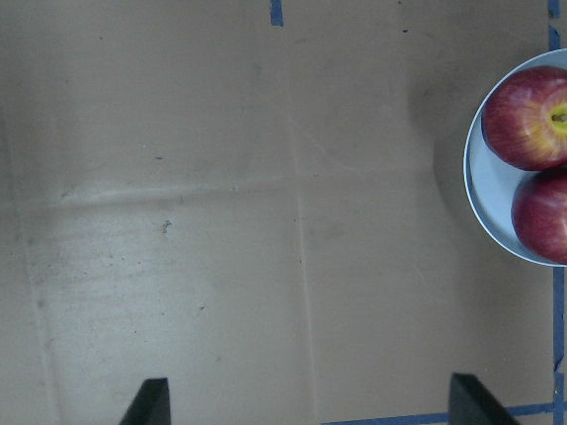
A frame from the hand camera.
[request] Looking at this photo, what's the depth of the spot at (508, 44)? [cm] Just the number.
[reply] 40.1
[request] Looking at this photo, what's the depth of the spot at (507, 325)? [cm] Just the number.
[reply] 42.9
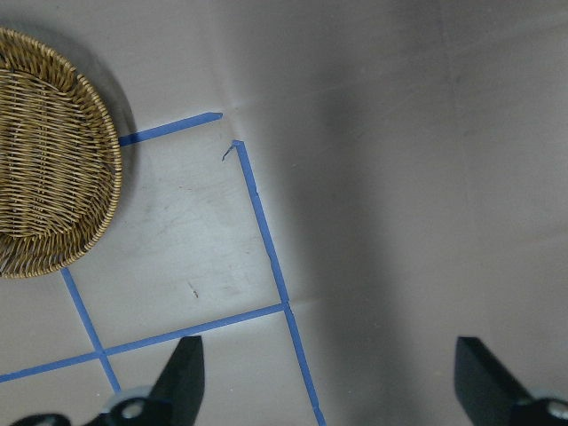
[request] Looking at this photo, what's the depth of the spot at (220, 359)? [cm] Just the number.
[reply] 52.5
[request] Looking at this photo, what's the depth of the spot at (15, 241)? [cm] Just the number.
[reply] 46.1
